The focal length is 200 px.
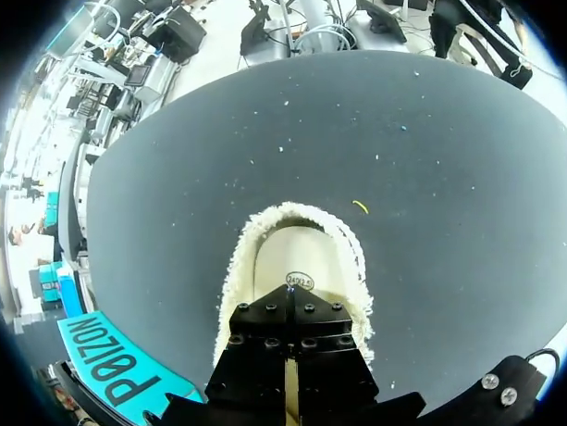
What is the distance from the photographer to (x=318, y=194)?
0.442 ft

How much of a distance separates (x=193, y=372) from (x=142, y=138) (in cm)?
33.3

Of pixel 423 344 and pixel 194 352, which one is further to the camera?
pixel 194 352

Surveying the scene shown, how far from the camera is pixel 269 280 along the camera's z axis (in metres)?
0.100

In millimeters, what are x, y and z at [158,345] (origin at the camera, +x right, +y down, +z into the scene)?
(-187, 193, 193)

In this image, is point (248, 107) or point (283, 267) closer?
point (283, 267)

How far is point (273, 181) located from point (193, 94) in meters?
0.162

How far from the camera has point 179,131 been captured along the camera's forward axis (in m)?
0.186

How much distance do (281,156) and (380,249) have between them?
0.325ft

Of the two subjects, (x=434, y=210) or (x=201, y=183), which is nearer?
(x=434, y=210)

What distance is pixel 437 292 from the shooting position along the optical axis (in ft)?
0.335

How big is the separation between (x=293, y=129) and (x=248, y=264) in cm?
10.6

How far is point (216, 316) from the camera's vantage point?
0.158m

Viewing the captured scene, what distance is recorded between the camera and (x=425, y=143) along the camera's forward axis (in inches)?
4.37

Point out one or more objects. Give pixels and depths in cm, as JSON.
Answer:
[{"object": "pale insole", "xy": [298, 258], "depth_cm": 9.7}]

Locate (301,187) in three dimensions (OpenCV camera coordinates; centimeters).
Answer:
(1.3, -1.8, 13.9)

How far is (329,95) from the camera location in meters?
0.135

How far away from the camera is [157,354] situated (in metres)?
0.196
